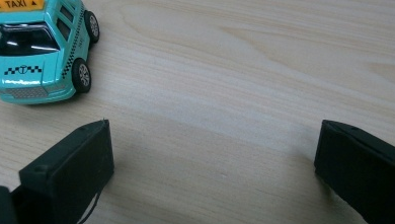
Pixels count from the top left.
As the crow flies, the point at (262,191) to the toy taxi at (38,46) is 4.7in.
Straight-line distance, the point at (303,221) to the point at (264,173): 0.9in.
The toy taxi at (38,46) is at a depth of 3.9in.
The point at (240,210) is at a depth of 3.6in.
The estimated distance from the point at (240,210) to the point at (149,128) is 2.2in.
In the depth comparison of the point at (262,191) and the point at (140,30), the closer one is the point at (262,191).
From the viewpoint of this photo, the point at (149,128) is 4.2in away.
